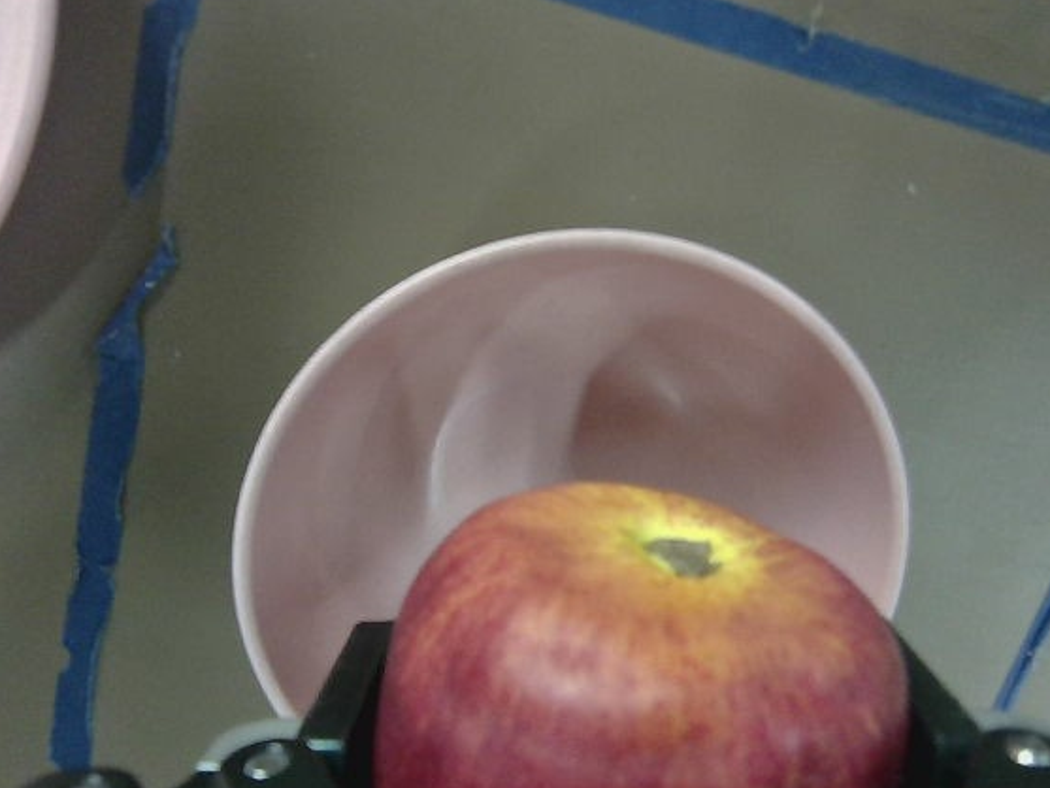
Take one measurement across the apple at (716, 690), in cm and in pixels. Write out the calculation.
Real span ≈ 6.9 cm
Endpoints: (381, 690), (905, 690)
Span in the image = 905 − 381 = 524 px
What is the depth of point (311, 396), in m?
0.151
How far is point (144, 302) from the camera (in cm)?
18.9
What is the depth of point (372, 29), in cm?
17.7
